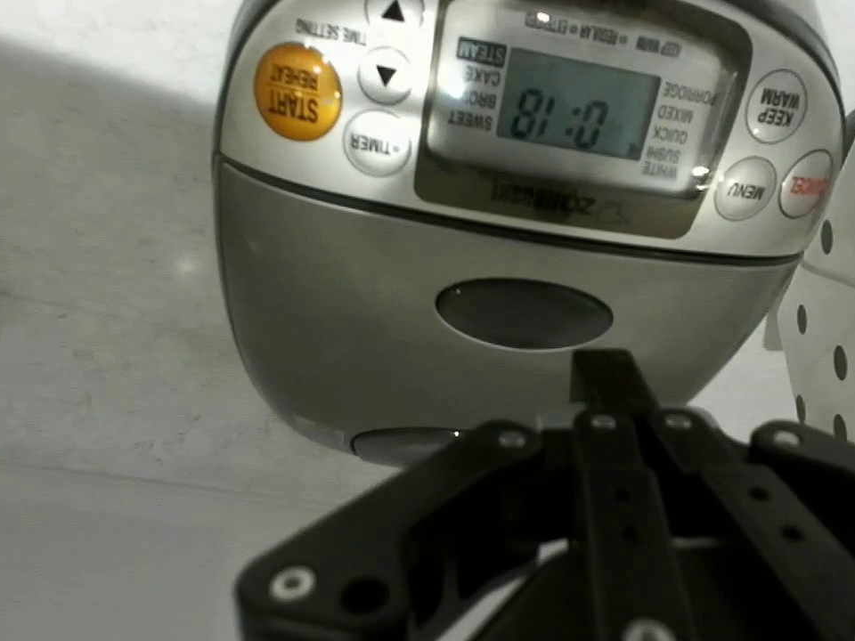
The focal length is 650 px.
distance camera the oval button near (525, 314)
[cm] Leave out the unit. 22.2
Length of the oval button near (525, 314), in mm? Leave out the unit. 61
